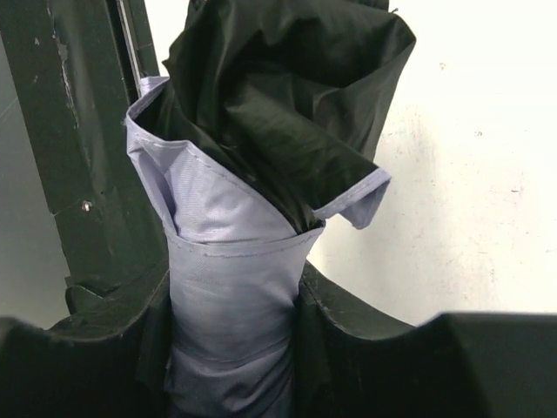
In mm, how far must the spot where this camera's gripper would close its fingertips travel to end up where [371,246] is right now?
139

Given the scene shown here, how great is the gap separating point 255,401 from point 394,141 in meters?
0.19

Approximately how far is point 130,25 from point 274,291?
0.942 ft

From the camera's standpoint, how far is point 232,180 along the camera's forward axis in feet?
0.23

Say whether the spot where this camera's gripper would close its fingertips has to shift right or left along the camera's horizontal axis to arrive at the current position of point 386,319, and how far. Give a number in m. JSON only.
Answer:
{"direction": "right", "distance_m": 0.040}

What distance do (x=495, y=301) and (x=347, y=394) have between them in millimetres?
222

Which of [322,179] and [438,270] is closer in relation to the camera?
[322,179]

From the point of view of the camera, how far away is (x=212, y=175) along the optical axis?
71 millimetres

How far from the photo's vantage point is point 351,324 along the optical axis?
0.245 feet

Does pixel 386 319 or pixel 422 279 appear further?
pixel 422 279

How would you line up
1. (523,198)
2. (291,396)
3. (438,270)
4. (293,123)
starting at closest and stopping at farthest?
1. (293,123)
2. (291,396)
3. (523,198)
4. (438,270)

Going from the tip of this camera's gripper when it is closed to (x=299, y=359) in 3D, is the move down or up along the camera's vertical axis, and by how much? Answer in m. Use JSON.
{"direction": "down", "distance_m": 0.019}

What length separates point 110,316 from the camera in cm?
7.6

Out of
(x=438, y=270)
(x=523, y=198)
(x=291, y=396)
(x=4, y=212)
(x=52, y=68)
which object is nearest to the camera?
(x=291, y=396)

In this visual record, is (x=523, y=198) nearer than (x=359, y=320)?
No

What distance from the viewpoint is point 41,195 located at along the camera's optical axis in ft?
1.19

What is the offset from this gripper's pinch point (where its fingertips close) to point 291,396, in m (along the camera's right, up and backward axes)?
(0.021, -0.035, 0.040)

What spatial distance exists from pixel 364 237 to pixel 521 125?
0.11 meters

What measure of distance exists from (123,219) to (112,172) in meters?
0.04

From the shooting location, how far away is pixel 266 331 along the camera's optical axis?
86mm

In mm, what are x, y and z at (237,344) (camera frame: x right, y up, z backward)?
(-10, -31, -85)

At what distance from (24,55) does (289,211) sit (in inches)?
14.85

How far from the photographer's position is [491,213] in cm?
23.4

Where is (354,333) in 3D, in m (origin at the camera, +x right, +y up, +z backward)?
(0.013, -0.021, -0.065)

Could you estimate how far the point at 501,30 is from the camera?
0.21 meters

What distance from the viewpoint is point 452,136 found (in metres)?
0.23

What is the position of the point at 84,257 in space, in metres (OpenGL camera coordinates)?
(-0.193, -0.048, -0.358)
